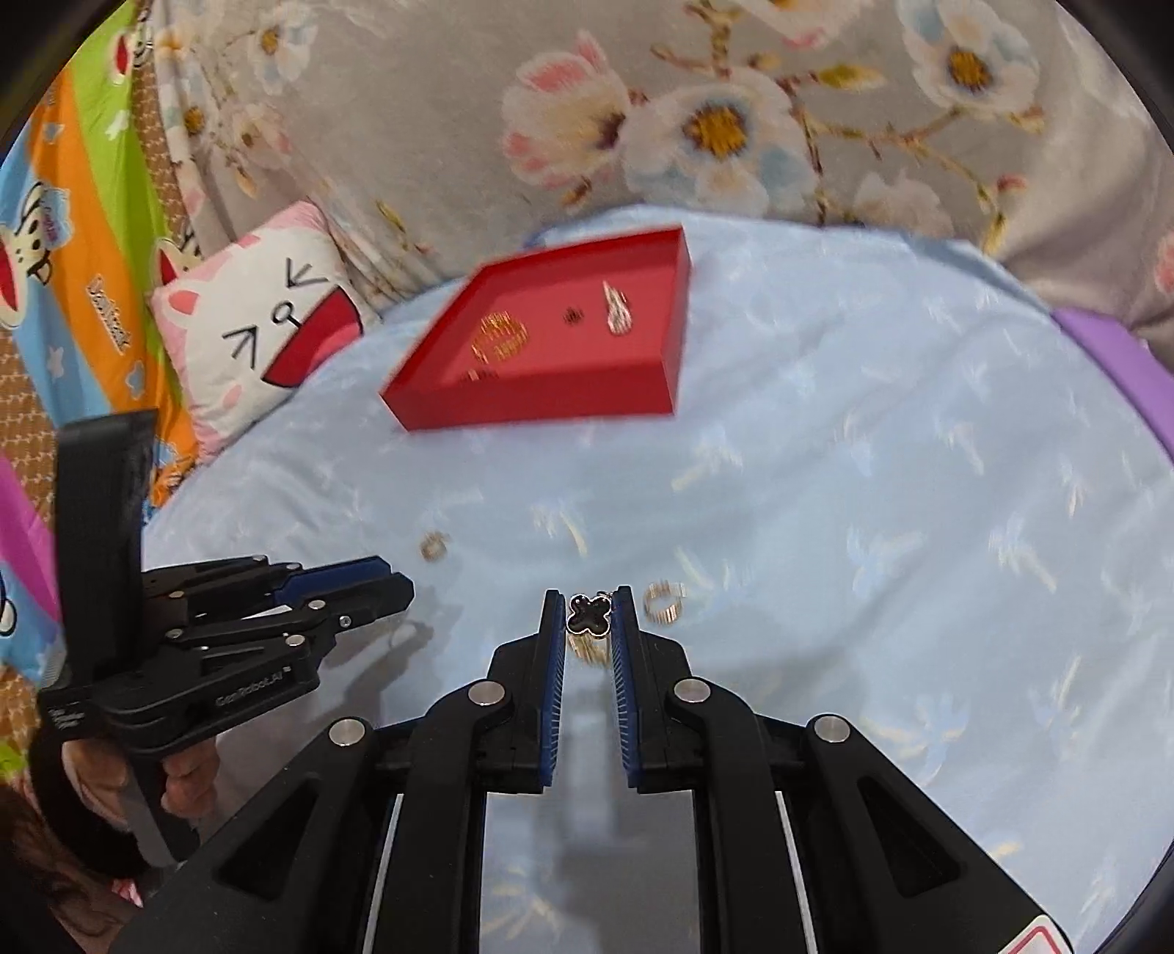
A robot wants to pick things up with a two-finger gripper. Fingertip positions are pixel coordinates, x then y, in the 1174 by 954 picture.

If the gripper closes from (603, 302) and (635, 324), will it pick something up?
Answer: No

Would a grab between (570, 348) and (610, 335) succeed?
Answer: No

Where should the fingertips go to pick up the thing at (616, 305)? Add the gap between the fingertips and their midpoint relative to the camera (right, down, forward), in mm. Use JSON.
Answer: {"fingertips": [[599, 319], [638, 307]], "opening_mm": 38, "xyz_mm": [27, -168, 404]}

